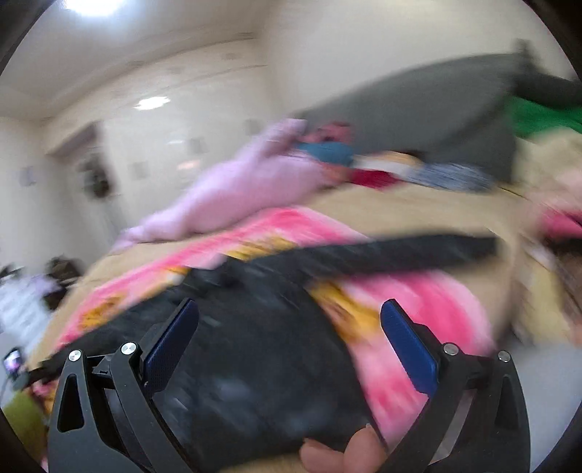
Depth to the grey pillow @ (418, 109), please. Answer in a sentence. The range from the camera to the grey pillow @ (418, 109) is 34.5 in.
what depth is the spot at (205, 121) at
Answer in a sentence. Measured from the camera, the spot at (205, 121) is 96.8 in away.
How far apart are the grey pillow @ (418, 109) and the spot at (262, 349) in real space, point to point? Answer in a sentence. Taking depth into account, the grey pillow @ (418, 109) and the spot at (262, 349) are 49.0 in apart.
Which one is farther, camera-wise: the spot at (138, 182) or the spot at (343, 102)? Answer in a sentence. Of the spot at (138, 182) and the spot at (343, 102), the one farther from the camera is the spot at (138, 182).
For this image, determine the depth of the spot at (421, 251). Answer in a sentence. The camera depth at the spot at (421, 251) is 13.9 in.
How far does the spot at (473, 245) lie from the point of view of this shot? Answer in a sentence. Seen from the camera, the spot at (473, 245) lies at a depth of 11.7 in.
